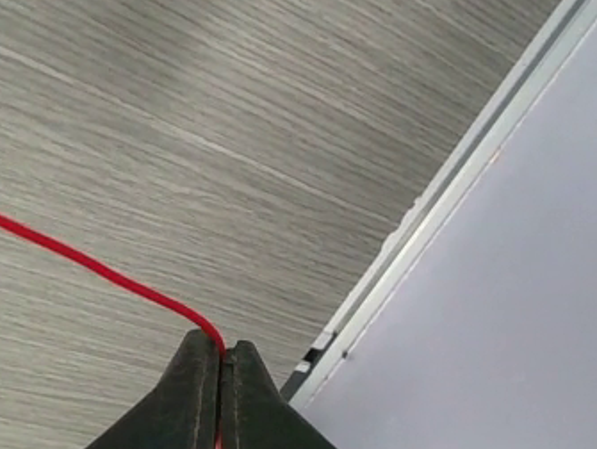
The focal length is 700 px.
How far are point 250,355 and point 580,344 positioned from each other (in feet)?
0.554

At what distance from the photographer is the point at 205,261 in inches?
10.11

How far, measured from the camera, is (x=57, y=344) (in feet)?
0.832

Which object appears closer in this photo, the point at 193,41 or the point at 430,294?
the point at 193,41

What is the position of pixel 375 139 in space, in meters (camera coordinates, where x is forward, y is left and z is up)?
(0.254, -0.027, 0.030)

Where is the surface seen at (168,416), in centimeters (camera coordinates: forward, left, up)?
(9.3, 1.8, -2.6)

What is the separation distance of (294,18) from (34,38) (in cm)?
7.9

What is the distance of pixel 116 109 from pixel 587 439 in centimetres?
19.2

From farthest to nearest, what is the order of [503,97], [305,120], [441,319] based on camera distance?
1. [441,319]
2. [503,97]
3. [305,120]

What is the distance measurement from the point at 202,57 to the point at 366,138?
67mm

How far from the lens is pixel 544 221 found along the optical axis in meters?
0.279

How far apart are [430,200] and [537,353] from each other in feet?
0.229

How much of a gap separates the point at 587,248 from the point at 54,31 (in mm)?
197

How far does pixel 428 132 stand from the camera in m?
0.260

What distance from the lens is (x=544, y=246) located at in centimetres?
27.7

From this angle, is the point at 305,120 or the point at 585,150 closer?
the point at 305,120

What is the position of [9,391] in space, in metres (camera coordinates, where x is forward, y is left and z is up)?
(0.257, 0.111, -0.064)

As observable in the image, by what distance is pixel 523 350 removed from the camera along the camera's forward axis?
0.272 m

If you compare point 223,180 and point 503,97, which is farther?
point 503,97

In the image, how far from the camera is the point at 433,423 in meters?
0.296

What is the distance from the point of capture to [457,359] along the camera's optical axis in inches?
11.64

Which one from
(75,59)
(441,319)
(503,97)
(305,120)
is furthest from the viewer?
(441,319)

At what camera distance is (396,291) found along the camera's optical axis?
0.321m
